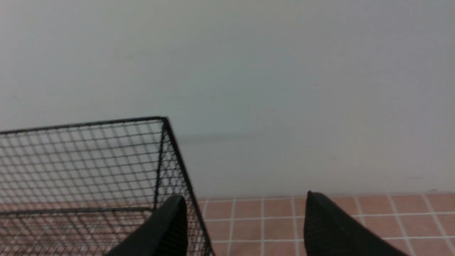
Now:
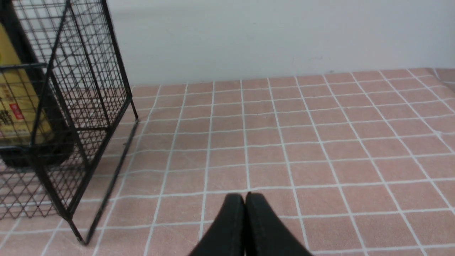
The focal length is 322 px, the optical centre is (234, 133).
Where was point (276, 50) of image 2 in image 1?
[367, 170]
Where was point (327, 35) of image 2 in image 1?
[432, 156]
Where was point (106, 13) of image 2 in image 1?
[186, 177]
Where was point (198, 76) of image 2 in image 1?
[275, 191]
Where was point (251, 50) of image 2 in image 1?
[338, 169]
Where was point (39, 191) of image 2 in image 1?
out of view
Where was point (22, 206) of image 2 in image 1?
out of view
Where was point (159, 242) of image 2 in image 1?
out of view
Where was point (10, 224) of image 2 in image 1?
out of view
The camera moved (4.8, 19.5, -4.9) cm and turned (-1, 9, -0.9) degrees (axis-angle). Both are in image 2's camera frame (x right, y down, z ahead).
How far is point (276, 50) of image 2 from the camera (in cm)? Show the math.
Same point in image 1: (367, 170)
Lens distortion: small
With the camera's turn undone = (367, 170) rotated by (1, -9, 0.9) degrees = (310, 164)
Shift in y = 164 - 50 = 114 px
Pixels from centre = 164 - 133 = 31 px
Depth = (focal length × move down - pixels from centre × move ahead) / shift = (322 × 19.5 - 31 × (-4.9)) / 114 = (6279 - (-151.9)) / 114 = 6430.9 / 114 = 56.4 cm
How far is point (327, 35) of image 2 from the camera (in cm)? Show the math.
Same point in image 1: (432, 156)
Lens distortion: small
With the camera's turn undone = (432, 156) rotated by (1, -9, 0.9) degrees = (367, 151)
Shift in y = 151 - 35 = 116 px
Pixels from centre = 151 - 133 = 18 px
Depth = (focal length × move down - pixels from centre × move ahead) / shift = (322 × 19.5 - 18 × (-4.9)) / 116 = (6279 - (-88.2)) / 116 = 6367.2 / 116 = 54.9 cm
